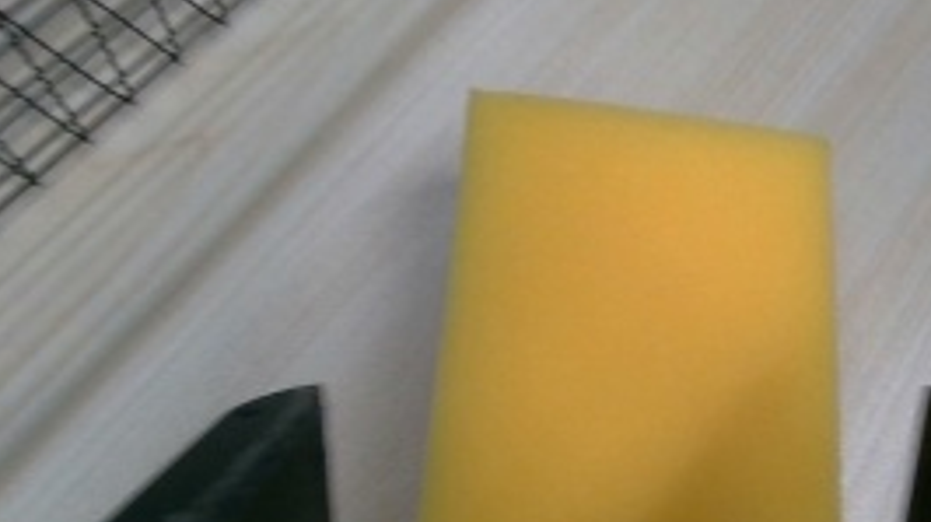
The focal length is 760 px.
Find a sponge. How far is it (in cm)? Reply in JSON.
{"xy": [624, 418], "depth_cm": 12.0}
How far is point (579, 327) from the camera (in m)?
0.12
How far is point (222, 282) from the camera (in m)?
0.15
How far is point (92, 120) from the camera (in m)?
0.16
